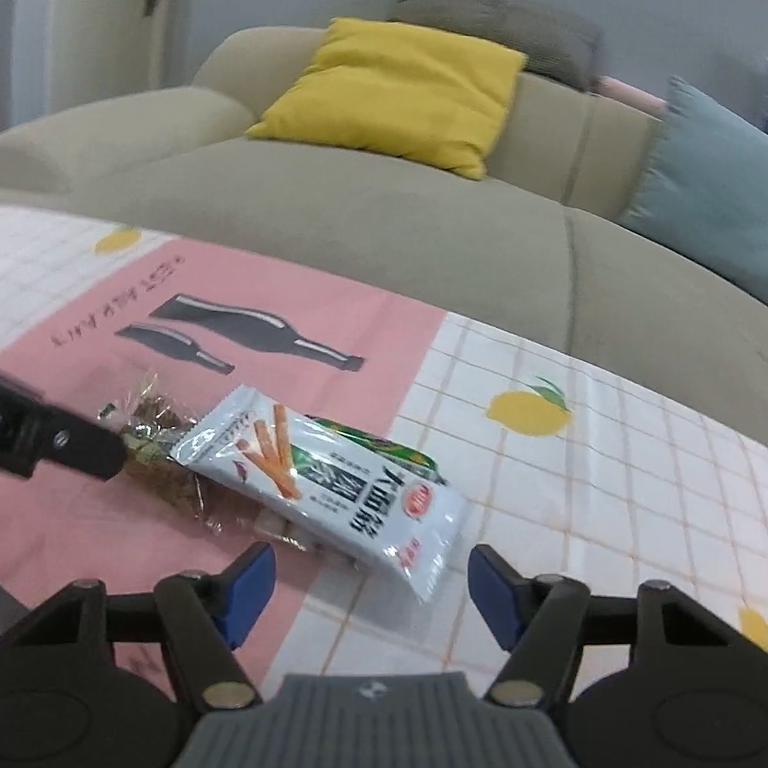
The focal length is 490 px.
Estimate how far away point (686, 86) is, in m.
0.692
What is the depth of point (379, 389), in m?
0.333
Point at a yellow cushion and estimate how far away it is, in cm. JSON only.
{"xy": [405, 90], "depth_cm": 74.9}
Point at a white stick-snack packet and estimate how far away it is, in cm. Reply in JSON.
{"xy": [380, 514], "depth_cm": 22.3}
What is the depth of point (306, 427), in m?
0.252
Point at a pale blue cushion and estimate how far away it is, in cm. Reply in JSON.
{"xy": [726, 197], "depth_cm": 70.1}
